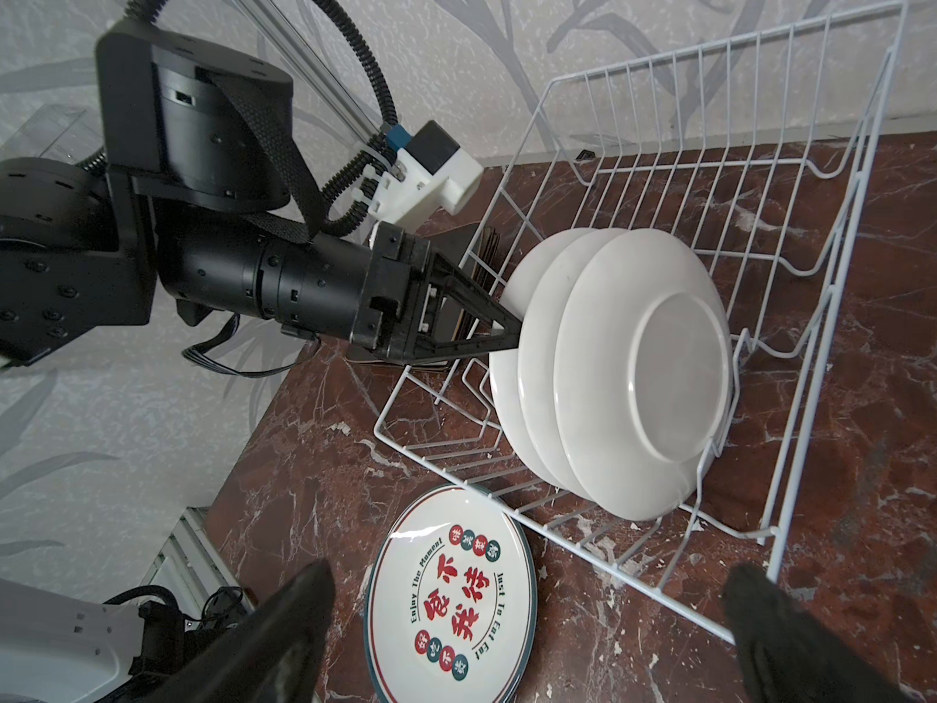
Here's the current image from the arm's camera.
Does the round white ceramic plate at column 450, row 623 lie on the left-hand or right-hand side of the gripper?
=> Left, that's it.
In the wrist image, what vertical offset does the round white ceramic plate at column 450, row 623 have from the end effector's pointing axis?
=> Approximately 30.2 cm down.
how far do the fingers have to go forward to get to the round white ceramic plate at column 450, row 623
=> About 17.1 cm.
